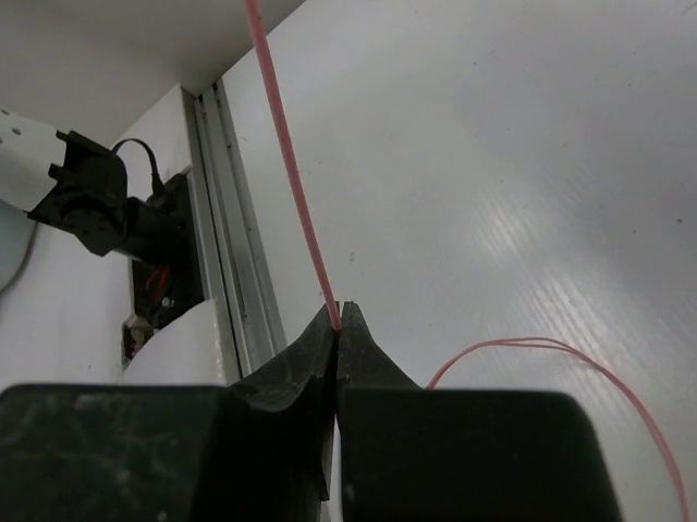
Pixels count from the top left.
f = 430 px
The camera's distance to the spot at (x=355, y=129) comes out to 414 mm.
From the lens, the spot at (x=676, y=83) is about 271 mm away.
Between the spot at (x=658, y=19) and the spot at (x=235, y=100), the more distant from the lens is the spot at (x=235, y=100).
